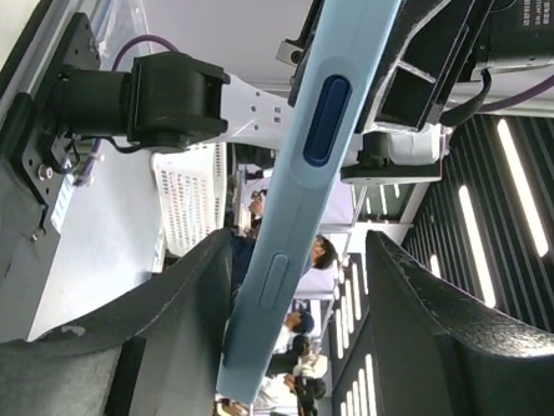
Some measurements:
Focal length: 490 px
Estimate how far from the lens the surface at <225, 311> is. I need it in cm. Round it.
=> 12 centimeters
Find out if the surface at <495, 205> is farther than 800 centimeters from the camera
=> no
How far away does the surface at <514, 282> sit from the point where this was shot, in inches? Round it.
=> 142 inches
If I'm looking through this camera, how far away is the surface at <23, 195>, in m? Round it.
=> 0.41 meters
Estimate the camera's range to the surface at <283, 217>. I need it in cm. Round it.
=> 11 centimeters
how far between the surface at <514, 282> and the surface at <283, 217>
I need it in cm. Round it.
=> 397 centimeters
